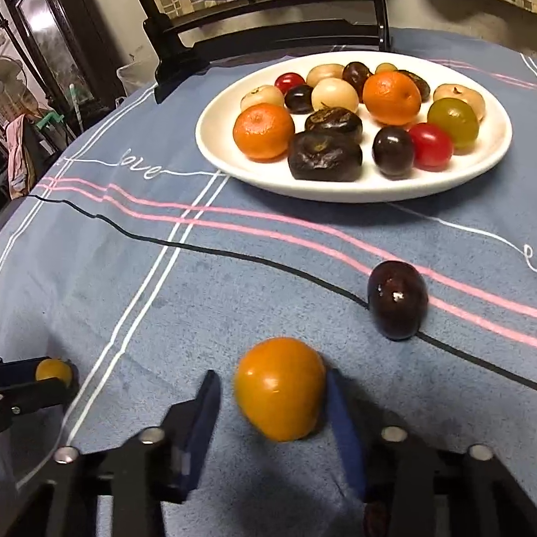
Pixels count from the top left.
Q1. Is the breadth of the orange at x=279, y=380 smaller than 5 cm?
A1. Yes

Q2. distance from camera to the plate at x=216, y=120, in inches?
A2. 8.9 in

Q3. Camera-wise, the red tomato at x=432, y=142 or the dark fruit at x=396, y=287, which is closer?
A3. The dark fruit

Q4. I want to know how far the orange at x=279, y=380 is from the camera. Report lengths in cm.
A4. 10.7 cm

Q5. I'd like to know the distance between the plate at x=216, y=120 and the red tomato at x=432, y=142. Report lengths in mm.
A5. 177 mm

